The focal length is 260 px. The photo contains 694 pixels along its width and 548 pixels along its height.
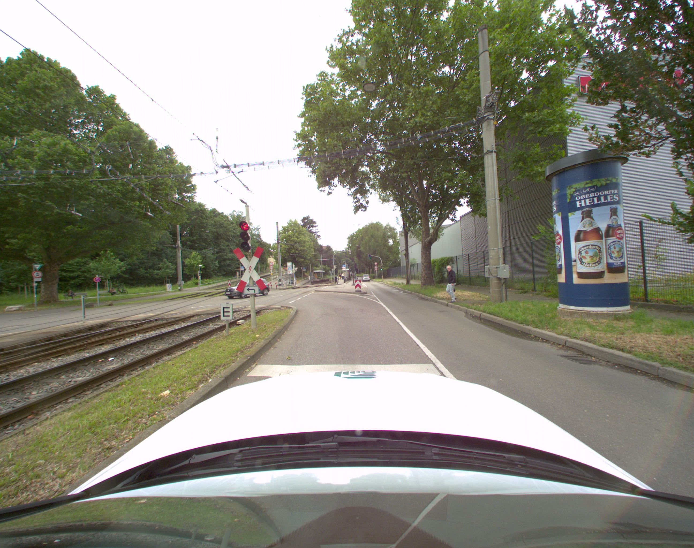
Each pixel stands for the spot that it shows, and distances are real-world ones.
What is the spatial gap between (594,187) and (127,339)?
1394cm

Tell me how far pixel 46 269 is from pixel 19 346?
85.0 feet

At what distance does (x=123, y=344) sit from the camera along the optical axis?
7.47 metres

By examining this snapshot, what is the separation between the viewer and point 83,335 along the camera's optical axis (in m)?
9.87

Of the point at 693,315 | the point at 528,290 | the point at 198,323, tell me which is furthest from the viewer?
the point at 528,290

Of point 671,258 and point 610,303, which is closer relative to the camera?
point 610,303

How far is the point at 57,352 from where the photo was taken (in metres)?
6.63

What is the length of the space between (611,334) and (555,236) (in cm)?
312

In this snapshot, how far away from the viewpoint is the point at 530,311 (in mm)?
7874

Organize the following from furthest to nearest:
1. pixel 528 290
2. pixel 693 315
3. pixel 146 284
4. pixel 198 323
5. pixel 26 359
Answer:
pixel 146 284, pixel 528 290, pixel 198 323, pixel 693 315, pixel 26 359

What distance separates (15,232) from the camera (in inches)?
763

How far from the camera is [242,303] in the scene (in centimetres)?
1747

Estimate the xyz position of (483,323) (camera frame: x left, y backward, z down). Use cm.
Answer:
(-413, -817, 158)

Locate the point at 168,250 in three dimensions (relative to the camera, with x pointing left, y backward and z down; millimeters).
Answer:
(40035, -56824, -4778)

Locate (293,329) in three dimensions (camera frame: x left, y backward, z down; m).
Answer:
(1.68, -7.43, 1.60)

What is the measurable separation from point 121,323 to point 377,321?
1173 cm

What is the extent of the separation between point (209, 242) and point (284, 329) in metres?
75.3

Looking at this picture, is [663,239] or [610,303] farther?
[663,239]

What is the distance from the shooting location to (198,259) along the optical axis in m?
53.1

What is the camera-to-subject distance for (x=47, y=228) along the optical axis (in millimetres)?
25384

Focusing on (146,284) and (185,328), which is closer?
(185,328)

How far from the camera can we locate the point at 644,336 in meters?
4.67

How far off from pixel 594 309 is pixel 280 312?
9652mm
